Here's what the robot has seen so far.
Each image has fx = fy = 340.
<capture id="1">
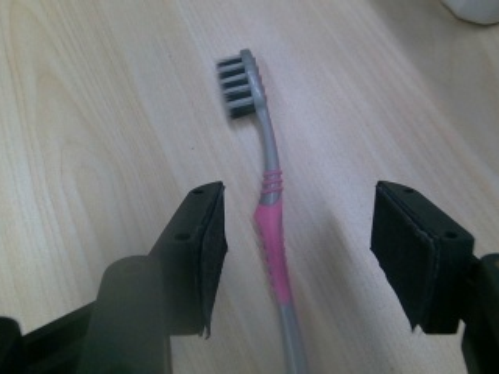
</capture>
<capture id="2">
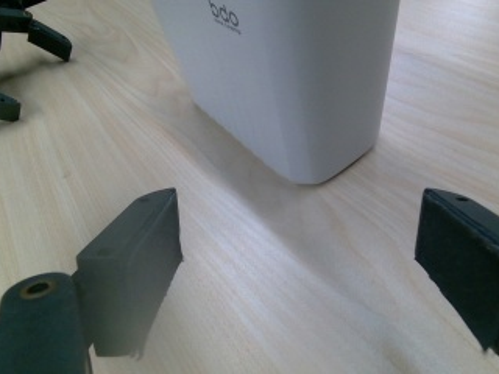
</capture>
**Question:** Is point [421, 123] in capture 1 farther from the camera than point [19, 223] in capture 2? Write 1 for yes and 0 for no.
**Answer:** 0

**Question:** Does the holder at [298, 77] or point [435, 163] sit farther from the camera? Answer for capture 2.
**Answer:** point [435, 163]

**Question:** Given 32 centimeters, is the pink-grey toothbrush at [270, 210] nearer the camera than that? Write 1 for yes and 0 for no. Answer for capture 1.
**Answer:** 1

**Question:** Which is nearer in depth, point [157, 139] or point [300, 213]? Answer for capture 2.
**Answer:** point [300, 213]

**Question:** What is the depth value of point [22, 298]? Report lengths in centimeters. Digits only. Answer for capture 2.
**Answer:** 6.0

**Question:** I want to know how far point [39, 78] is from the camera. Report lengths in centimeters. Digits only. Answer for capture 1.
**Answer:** 16.2

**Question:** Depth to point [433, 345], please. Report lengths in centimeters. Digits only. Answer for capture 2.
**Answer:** 12.8

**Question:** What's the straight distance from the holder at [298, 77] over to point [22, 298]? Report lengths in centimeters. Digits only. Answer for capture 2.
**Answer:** 11.2

